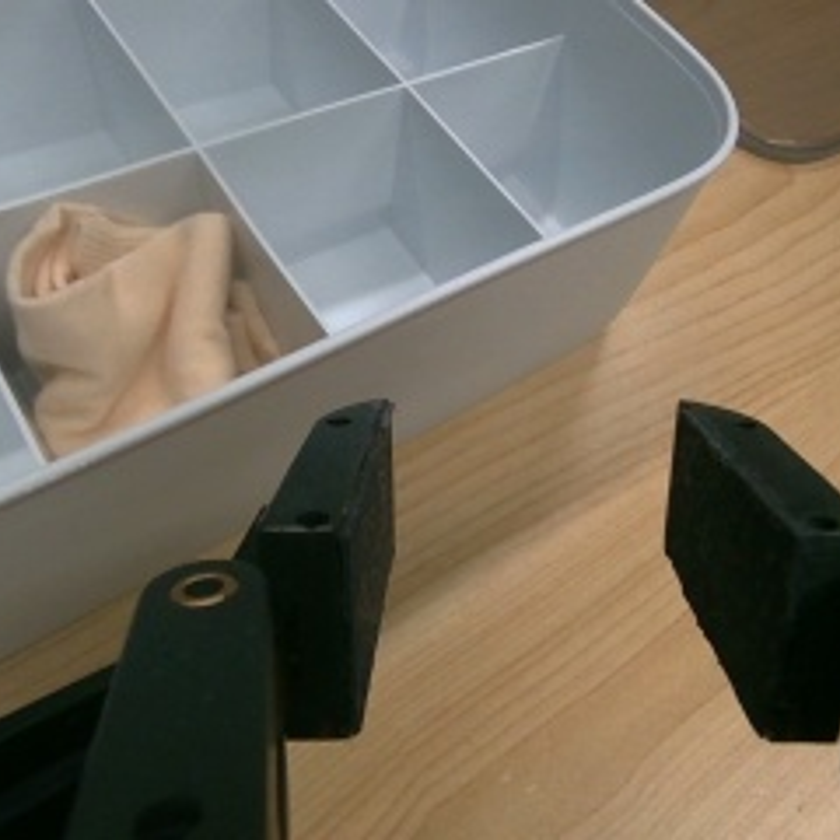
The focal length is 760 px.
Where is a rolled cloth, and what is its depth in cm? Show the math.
Location: (138, 316)
Edge pixels: (19, 346), (231, 263)
Size in pixels = sqrt((231 - 19)^2 + (346 - 263)^2) = 228 px
Physical size: about 4.9 cm
Depth = focal length * physical size / size in pixels = 760 * 4.9 / 228 = 16.3 cm
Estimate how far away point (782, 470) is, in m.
0.082
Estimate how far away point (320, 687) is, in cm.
7.7
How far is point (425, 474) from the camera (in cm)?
21.4
